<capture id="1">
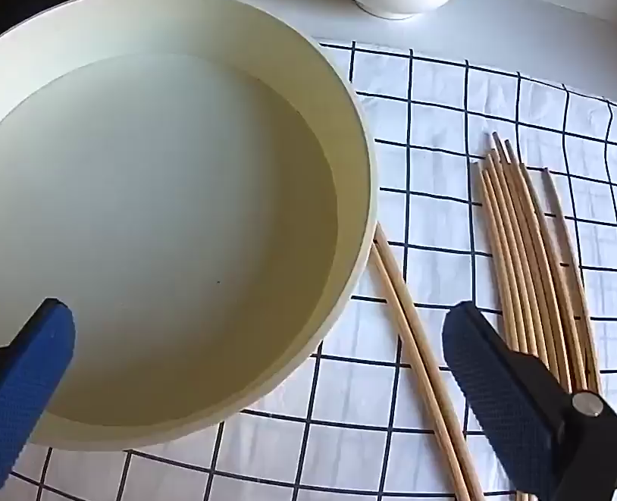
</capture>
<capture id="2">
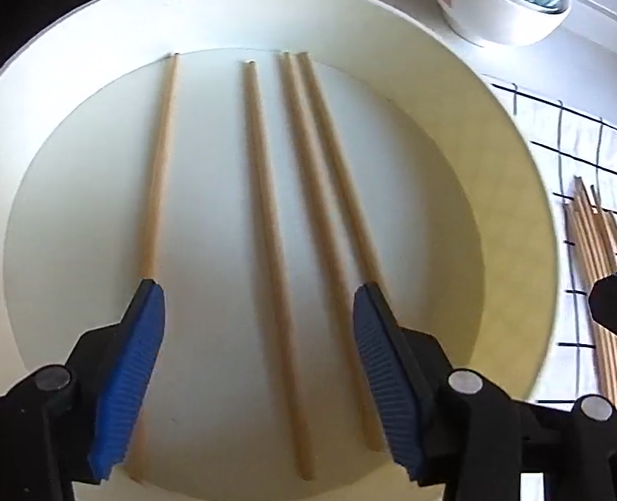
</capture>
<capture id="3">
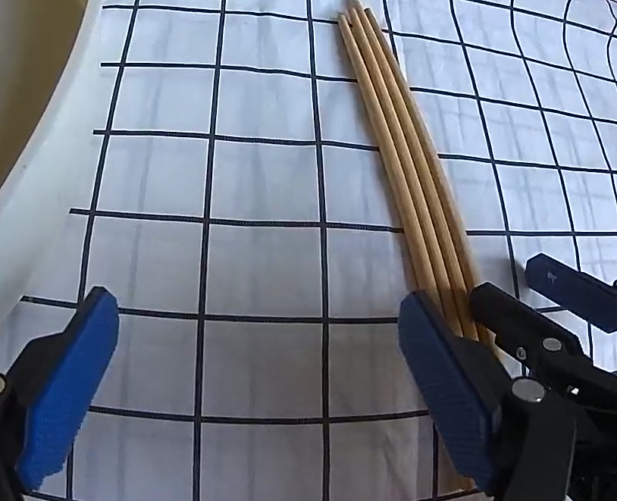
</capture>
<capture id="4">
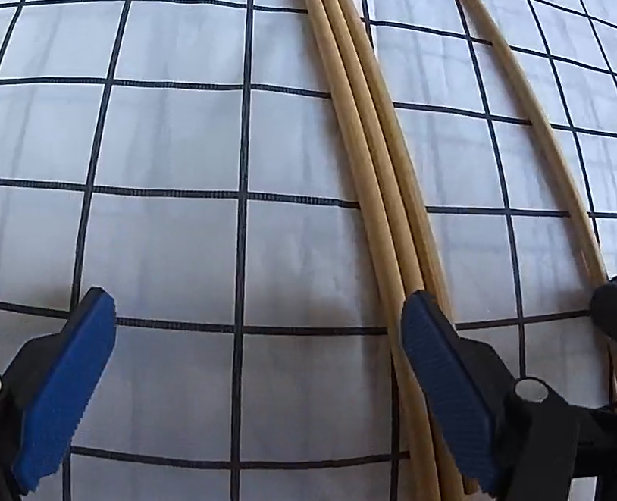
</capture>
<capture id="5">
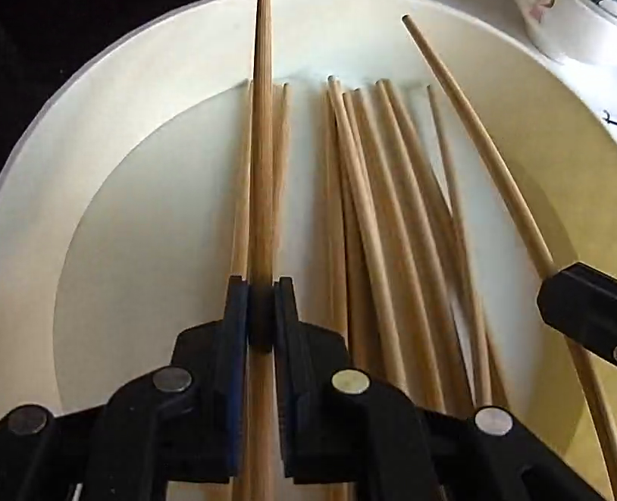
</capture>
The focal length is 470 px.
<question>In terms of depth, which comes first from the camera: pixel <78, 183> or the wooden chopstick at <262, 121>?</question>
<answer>the wooden chopstick at <262, 121></answer>
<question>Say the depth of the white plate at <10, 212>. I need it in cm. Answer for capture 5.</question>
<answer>14.1 cm</answer>
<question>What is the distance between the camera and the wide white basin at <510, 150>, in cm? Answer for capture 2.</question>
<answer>23.4 cm</answer>
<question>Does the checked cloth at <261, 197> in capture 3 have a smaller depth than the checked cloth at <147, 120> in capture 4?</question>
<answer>no</answer>
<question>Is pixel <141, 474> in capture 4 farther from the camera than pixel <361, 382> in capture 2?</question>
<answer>no</answer>
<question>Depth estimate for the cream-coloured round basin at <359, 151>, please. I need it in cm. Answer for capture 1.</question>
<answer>24.1 cm</answer>
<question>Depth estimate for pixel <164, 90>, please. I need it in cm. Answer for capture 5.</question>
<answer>20.0 cm</answer>
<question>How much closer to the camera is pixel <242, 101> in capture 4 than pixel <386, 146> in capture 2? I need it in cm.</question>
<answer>12.8 cm</answer>
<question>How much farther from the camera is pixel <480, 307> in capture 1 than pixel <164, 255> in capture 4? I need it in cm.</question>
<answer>15.6 cm</answer>
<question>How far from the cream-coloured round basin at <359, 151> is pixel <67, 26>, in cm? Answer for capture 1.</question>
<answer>22.5 cm</answer>
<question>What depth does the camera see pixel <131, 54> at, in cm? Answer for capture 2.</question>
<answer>24.3 cm</answer>
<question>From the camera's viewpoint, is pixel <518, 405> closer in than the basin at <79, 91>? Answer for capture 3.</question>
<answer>yes</answer>
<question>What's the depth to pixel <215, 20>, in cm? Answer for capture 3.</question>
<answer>21.4 cm</answer>
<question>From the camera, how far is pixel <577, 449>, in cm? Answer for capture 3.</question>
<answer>7.5 cm</answer>
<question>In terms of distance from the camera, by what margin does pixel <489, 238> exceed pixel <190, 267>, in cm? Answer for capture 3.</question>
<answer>3.3 cm</answer>
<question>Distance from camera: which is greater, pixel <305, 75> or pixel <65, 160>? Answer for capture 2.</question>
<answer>pixel <305, 75></answer>
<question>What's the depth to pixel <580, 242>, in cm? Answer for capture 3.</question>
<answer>22.1 cm</answer>
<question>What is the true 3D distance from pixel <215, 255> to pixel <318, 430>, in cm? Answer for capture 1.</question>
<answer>11.7 cm</answer>
